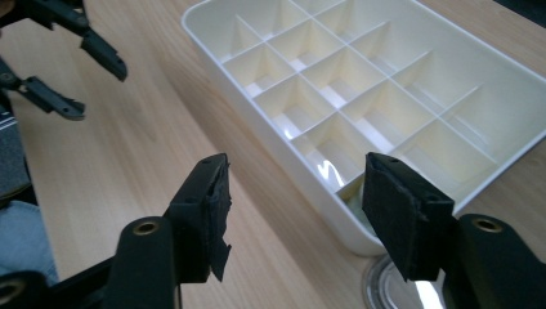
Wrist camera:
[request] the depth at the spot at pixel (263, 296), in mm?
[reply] 225 millimetres
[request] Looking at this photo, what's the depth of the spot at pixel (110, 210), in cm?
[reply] 26.9 centimetres
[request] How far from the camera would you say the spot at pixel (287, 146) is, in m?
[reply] 0.201 metres
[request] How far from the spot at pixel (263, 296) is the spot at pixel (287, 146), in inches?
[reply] 4.9 inches
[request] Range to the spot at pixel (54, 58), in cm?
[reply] 37.7 centimetres
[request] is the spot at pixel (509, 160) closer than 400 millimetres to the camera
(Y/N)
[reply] Y
